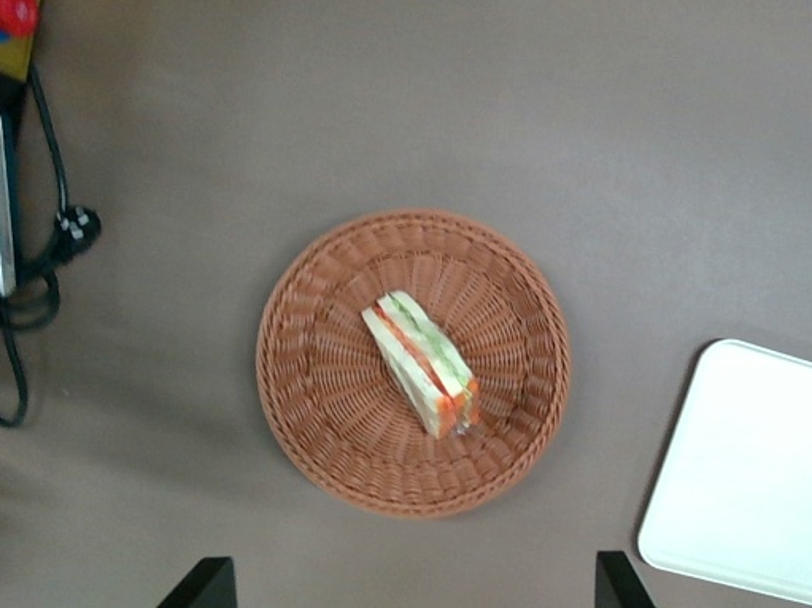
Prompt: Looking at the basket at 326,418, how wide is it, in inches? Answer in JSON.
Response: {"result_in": 11.6}

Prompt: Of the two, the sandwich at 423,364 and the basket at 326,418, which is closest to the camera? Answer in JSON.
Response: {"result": "sandwich"}

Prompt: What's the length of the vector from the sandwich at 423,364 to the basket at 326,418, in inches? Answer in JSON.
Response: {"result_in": 6.0}

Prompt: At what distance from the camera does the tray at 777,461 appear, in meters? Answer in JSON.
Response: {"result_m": 0.678}

